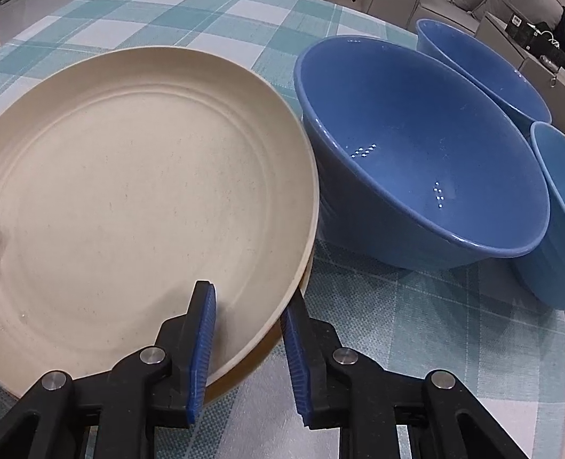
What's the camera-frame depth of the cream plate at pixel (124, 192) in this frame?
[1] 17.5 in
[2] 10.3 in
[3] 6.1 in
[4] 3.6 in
[3]

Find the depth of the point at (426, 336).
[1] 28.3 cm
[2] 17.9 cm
[2]

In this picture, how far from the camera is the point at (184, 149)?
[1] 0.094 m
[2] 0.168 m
[2]

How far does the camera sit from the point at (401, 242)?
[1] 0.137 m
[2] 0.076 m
[1]

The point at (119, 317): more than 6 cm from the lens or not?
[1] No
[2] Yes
[2]

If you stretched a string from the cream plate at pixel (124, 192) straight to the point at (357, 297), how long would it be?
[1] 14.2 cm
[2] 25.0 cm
[1]

